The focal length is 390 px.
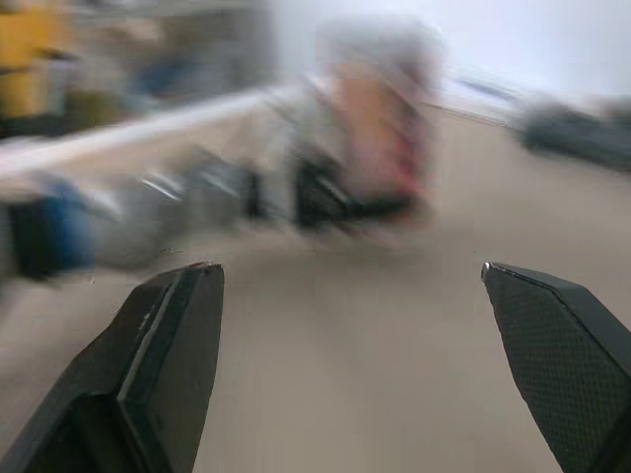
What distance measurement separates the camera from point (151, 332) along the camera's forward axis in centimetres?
6.2

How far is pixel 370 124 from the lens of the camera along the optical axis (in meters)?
0.247

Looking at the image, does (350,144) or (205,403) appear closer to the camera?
(205,403)

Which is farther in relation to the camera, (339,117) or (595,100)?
(595,100)

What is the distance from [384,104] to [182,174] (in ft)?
0.470

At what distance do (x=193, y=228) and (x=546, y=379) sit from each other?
9.53 inches

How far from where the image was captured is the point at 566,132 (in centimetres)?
42.3

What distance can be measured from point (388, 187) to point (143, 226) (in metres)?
0.168

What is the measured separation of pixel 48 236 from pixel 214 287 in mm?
200

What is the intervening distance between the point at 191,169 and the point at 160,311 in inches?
8.74

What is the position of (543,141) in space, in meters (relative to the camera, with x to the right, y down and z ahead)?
(0.260, -0.113, 0.438)

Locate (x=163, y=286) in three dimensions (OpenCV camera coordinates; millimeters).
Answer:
(-29, 9, 74)

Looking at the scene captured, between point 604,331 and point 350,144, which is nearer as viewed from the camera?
point 604,331

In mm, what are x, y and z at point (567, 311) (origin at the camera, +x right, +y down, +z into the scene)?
(45, 13, 69)

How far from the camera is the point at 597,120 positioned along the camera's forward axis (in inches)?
17.29

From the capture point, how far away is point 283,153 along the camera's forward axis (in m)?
0.266

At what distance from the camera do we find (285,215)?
0.920 ft

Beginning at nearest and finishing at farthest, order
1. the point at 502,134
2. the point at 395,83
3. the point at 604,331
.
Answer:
the point at 604,331
the point at 395,83
the point at 502,134

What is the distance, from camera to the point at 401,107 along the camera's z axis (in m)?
0.235

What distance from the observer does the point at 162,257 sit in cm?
27.3

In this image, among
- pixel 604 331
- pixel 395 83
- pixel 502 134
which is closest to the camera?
pixel 604 331

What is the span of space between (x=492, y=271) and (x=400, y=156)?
16.8cm

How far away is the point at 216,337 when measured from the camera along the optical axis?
9.0 centimetres
